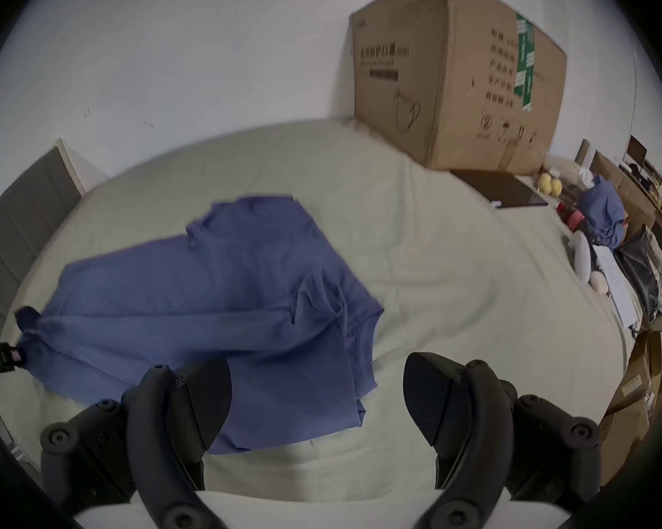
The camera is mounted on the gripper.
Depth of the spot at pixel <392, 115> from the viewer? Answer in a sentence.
The spot at pixel <392, 115> sits about 531 mm away.

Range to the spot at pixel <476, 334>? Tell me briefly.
About 201 mm.

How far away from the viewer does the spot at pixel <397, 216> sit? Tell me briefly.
Roughly 330 mm.

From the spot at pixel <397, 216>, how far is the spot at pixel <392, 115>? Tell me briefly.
Roughly 419 mm.

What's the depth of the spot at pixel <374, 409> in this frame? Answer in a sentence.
I'd say 162 mm.

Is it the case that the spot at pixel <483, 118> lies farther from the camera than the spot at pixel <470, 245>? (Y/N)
Y.

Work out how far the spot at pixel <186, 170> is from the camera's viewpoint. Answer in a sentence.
The depth is 507 mm.

